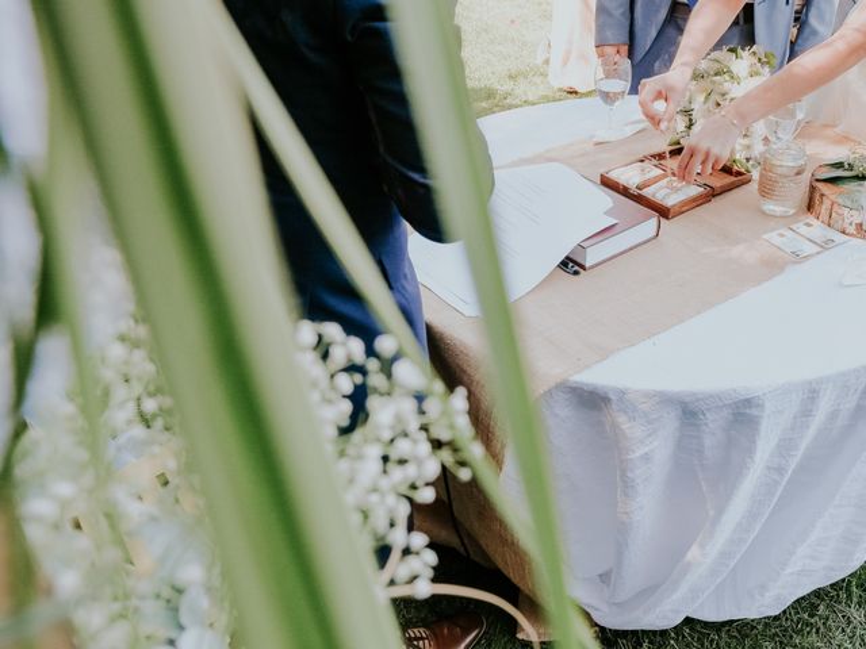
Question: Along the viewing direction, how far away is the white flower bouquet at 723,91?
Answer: 3.0 m.

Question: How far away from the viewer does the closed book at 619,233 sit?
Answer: 2.6 m.

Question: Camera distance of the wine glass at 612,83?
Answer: 3.1 m.

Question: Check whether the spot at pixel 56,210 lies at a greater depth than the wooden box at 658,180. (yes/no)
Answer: No.

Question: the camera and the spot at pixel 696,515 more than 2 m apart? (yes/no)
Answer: Yes.

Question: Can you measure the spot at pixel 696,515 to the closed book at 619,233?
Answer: 0.7 m.

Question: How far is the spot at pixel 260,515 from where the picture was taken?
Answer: 1.1 m.

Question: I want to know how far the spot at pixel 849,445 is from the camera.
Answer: 2.6 m.

